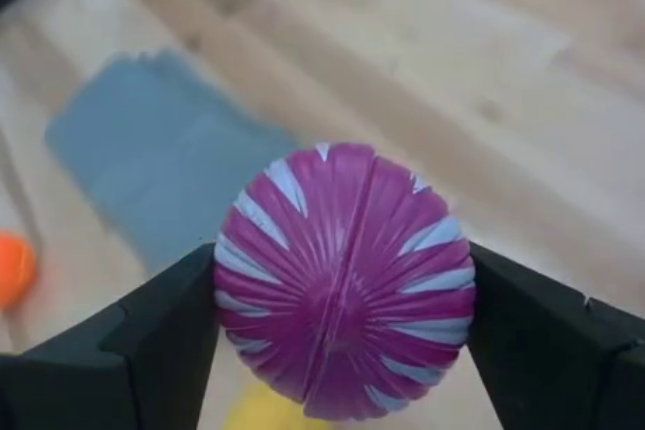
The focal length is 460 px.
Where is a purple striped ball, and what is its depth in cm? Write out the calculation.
Position in the image: (345, 271)
Opposite edges: (245, 189), (444, 375)
Apparent size = sqrt((444 - 245)^2 + (375 - 189)^2) = 272 px
Actual size: about 5.2 cm
Depth = focal length * actual size / apparent size = 460 * 5.2 / 272 = 8.8 cm
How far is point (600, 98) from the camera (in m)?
0.255
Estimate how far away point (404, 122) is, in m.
0.288
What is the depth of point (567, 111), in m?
0.257
